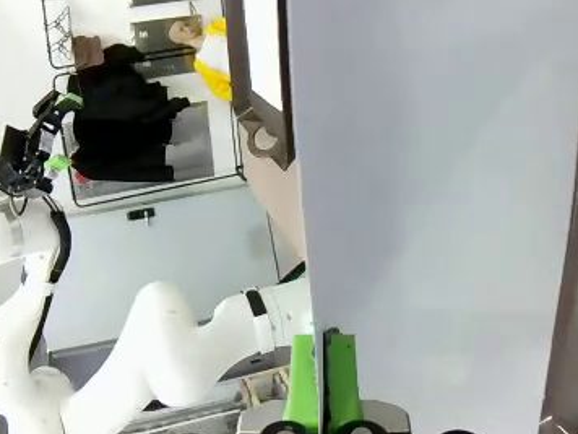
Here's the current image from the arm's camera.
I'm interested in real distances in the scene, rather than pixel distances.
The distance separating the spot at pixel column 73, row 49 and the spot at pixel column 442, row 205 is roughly 168.5 in.
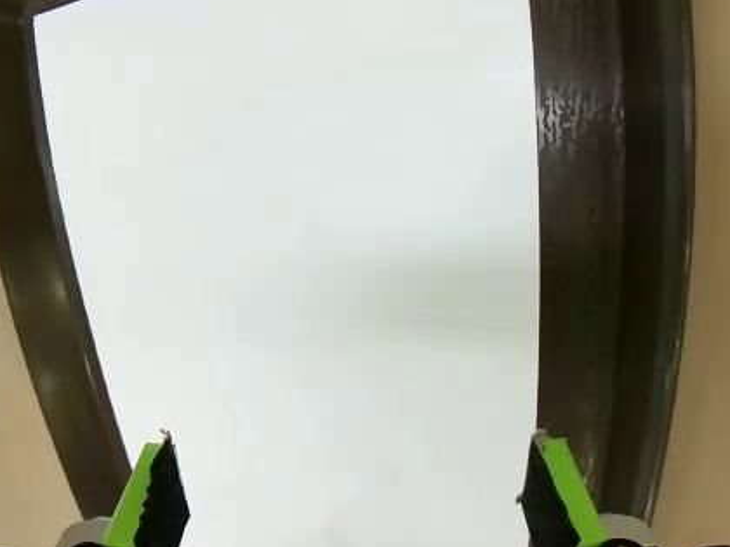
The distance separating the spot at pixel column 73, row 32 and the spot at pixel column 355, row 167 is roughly 5.6 in.
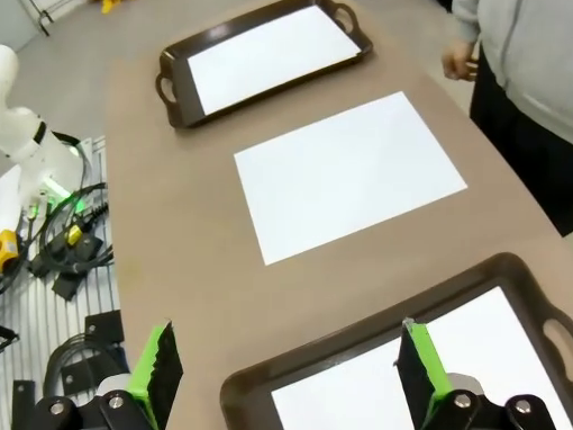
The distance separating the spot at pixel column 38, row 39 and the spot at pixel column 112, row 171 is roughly 156.5 in.
